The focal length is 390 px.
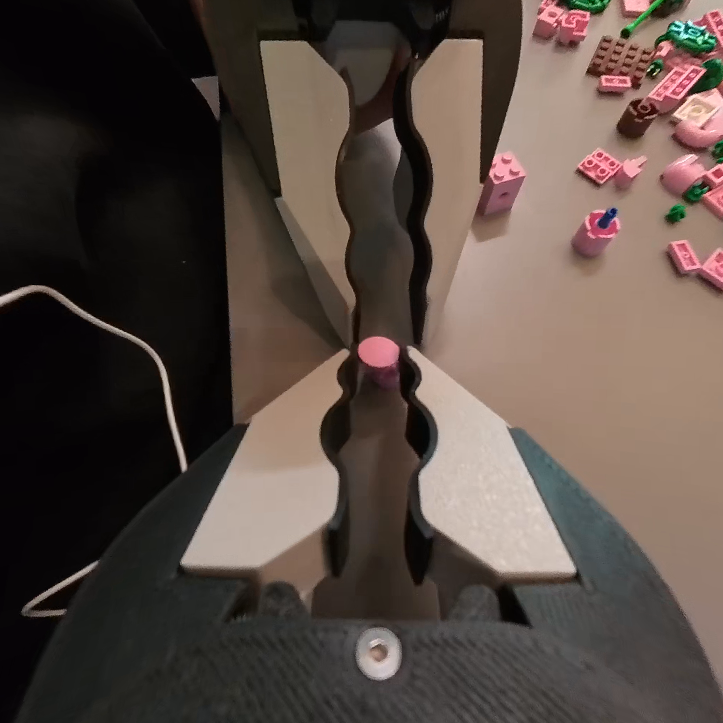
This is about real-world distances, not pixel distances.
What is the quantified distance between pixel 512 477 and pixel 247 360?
0.125 metres

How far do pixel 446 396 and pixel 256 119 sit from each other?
101 mm

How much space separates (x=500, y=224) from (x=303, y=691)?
0.200m

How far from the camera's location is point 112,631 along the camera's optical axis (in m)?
0.055

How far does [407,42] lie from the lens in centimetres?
14.4

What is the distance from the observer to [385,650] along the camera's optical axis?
0.050 meters

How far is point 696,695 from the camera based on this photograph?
0.147 feet

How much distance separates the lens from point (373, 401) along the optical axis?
16.1 cm

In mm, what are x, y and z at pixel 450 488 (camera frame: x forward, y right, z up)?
(76, 18, -26)

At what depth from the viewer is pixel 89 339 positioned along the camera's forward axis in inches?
5.99

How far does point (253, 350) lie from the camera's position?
17.2 centimetres

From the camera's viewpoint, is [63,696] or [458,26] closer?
[63,696]

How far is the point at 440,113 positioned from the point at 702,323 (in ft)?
0.488

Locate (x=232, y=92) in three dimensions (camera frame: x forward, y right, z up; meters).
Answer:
(0.121, -0.037, 0.078)

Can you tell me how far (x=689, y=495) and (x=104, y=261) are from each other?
0.248 m

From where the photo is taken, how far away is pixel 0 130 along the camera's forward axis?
0.451 ft

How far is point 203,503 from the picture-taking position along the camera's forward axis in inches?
2.94

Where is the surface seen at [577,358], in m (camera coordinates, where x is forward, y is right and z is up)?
(0.166, 0.095, 0.001)

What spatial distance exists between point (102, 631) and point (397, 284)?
0.518 ft
